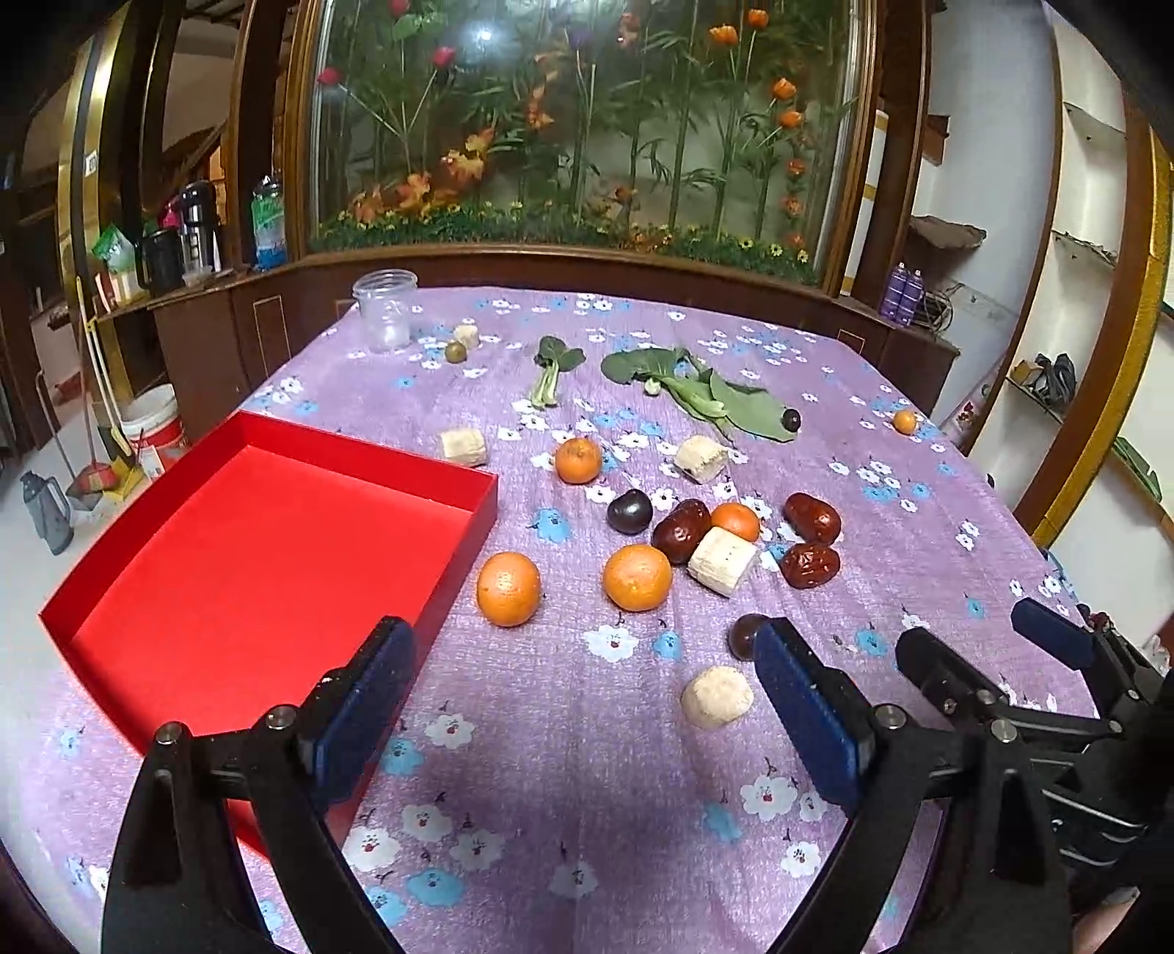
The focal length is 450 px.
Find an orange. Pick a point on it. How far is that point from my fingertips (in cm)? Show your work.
Where the fingertips would meet: at (584, 612), depth ~ 13.1 cm
Orange: at (507, 581), depth ~ 20.7 cm
Ahead = object depth - fingertip depth = 20.7 - 13.1 = 7.6 cm
Right of the fingertips ~ -3.7 cm
Down from the fingertips ~ 0.6 cm
Total distance = sqrt(ahead**2 + right**2 + down**2) = sqrt(7.6**2 + (-3.7)**2 + 0.6**2) = 8.5 cm
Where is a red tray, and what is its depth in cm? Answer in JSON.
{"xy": [246, 574], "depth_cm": 20.9}
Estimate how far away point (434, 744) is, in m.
0.168
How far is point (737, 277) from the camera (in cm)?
124.7
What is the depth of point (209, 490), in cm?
24.8
